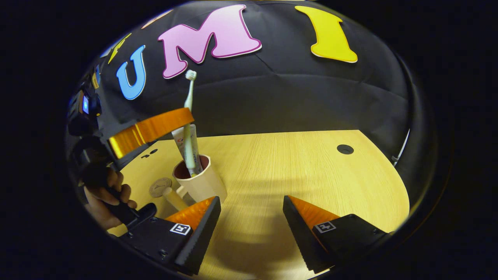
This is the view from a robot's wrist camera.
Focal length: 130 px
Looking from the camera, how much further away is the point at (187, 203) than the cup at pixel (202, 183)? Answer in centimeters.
About 5.8 centimeters
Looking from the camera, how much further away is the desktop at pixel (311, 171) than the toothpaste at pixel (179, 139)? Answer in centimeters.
About 7.0 centimeters
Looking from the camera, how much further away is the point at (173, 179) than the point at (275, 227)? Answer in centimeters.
About 16.2 centimeters
